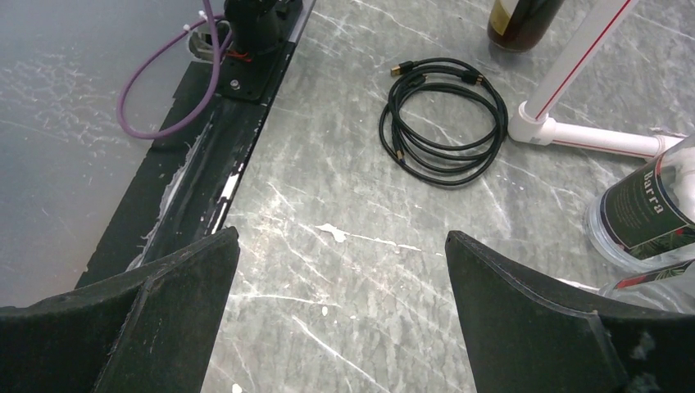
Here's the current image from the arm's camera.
The remaining forward travel before the fingers are even with the dark red bottle located at (520, 16) is 14.2 inches.
The dark red bottle located at (520, 16) lies to the gripper's right.
